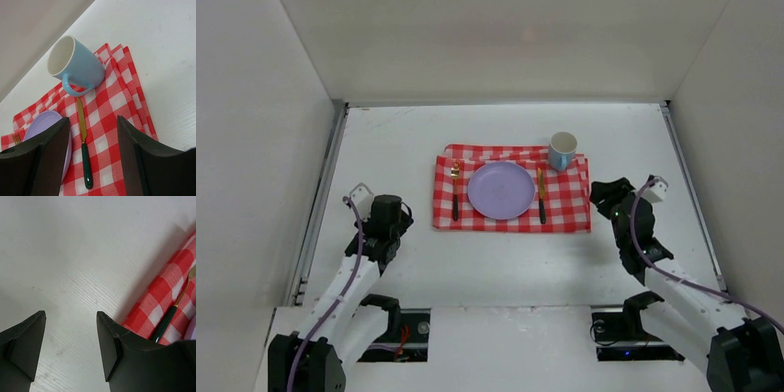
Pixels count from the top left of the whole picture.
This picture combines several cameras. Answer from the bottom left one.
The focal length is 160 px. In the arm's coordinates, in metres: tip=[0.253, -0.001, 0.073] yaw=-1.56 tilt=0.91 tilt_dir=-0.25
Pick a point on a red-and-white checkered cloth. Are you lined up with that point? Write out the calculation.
Red-and-white checkered cloth: at (160, 283)
Going straight down, the gripper lands at: (59, 307)
Error right in the picture: about 0.138 m
Error up in the picture: about 0.031 m
Picture right, in the arm's axes = (cos(yaw), sin(yaw)) = (cos(-1.56), sin(-1.56)) = (0.011, -1.000)
Picture up, in the arm's axes = (-sin(yaw), cos(yaw)) = (1.000, 0.011)
Move = error right * picture right + error up * picture up = 0.138 * (0.011, -1.000) + 0.031 * (1.000, 0.011) = (0.033, -0.138) m
New position = tip + move = (0.253, -0.001) + (0.033, -0.138) = (0.286, -0.139) m
Length of the move = sqrt(0.033^2 + (-0.138)^2) = 0.142 m
Lined up (within 0.02 m)? 0.142 >= 0.02, so no
